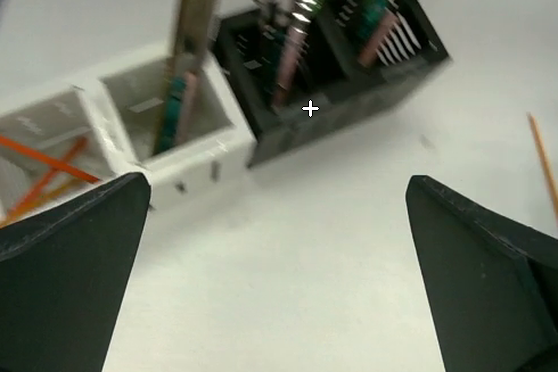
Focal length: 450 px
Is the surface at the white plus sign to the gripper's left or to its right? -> Looks like right.
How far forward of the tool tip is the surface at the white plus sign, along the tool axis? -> 6.2 in forward.
